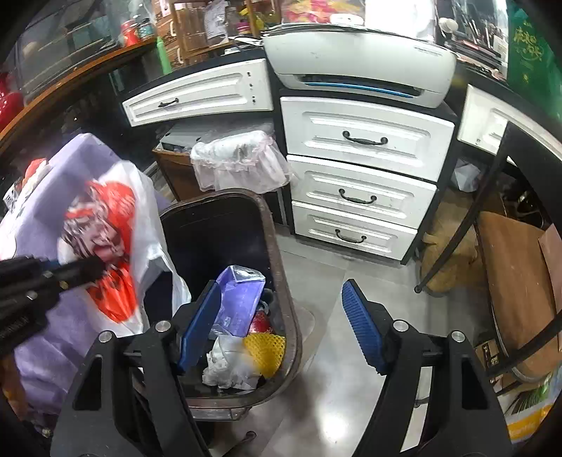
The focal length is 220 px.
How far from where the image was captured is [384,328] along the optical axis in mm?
73

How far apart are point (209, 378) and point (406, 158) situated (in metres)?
0.613

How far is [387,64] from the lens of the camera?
10.86 inches

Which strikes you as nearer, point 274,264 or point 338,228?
point 274,264

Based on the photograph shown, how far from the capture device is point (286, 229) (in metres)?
0.934

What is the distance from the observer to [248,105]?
1.643 ft

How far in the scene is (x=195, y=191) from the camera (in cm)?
97.5

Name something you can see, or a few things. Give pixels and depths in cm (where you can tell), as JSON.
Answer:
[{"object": "printer", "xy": [358, 70], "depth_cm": 31.6}, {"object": "yellow foam net", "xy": [265, 350]}, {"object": "purple packet", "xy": [239, 302], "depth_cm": 40.3}, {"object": "lined basket", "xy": [242, 162], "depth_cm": 61.1}]

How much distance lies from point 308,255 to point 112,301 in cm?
77.2

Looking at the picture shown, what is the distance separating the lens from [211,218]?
13.71 inches

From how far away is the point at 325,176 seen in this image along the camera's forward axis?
1.898 ft

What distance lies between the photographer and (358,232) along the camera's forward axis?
681 mm

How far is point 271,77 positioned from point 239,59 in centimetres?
10.3

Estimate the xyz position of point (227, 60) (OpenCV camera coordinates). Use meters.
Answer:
(-0.140, -0.432, 0.426)

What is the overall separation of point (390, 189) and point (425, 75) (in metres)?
0.315

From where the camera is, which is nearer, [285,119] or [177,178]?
[285,119]

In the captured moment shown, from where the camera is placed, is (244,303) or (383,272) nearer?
(244,303)

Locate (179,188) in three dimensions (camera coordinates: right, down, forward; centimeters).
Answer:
(-53.3, -20.2, 103.4)
